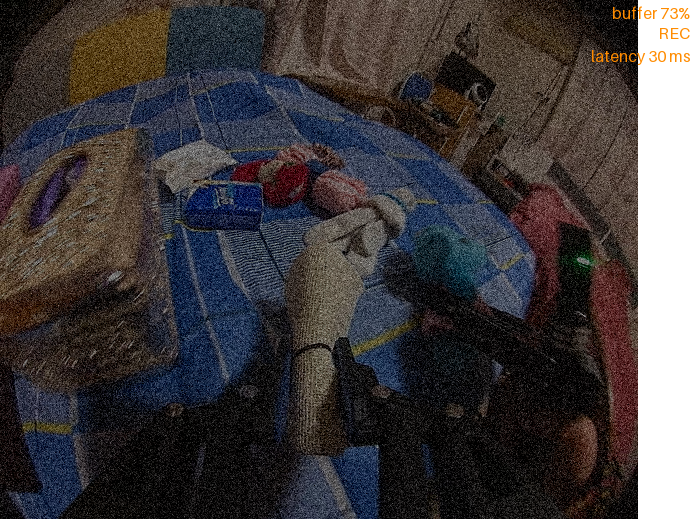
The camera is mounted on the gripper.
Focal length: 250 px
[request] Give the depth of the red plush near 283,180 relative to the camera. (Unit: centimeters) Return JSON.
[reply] {"estimate_cm": 23.6}
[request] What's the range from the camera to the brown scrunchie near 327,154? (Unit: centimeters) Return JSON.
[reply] {"estimate_cm": 33.7}
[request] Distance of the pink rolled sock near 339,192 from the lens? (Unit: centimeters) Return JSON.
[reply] {"estimate_cm": 23.9}
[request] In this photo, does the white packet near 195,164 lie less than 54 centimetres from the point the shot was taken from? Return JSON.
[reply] {"estimate": true}
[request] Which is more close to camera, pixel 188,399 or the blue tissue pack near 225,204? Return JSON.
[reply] {"estimate": "pixel 188,399"}
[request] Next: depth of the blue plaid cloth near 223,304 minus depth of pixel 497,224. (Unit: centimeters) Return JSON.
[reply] {"estimate_cm": -24.5}
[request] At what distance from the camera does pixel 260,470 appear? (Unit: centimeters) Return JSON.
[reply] {"estimate_cm": 10.8}
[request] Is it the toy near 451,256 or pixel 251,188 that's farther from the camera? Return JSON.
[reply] {"estimate": "pixel 251,188"}
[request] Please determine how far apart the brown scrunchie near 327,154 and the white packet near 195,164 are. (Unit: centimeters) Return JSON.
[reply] {"estimate_cm": 19.5}
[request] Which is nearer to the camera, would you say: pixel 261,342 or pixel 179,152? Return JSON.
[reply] {"estimate": "pixel 261,342"}
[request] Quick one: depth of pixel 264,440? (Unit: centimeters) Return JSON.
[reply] {"estimate_cm": 6.0}
